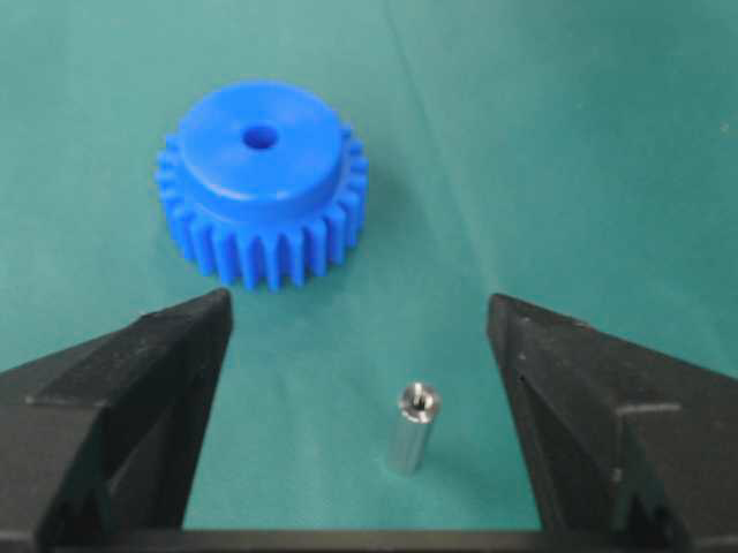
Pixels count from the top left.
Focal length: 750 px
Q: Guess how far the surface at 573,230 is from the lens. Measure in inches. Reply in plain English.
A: In this image, the depth of the surface at 573,230 is roughly 12.2in.
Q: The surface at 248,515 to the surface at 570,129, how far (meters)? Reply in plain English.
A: The surface at 248,515 and the surface at 570,129 sit about 0.221m from each other.
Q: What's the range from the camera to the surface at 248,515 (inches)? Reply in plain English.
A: From the viewpoint of this photo, the surface at 248,515 is 9.4in away.
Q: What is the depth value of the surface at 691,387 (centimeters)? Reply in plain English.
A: The range from the camera to the surface at 691,387 is 10.0cm.
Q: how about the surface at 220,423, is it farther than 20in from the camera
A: No
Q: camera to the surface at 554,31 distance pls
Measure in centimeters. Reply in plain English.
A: The distance between the lens and the surface at 554,31 is 38.0cm.
